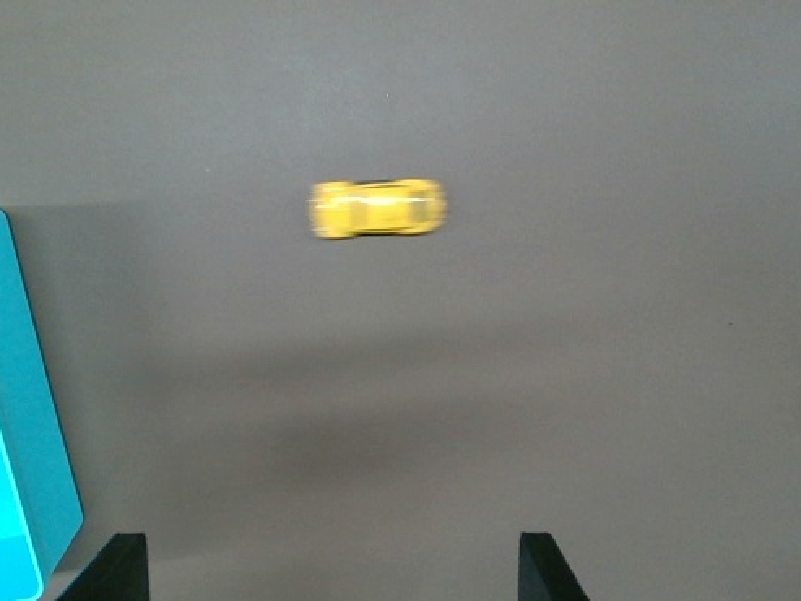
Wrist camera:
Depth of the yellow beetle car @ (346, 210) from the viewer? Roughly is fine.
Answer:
It's 55 centimetres away.
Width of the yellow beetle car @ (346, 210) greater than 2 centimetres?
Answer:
yes
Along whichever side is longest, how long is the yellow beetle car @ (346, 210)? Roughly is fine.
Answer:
I'd put the yellow beetle car @ (346, 210) at 12 centimetres.
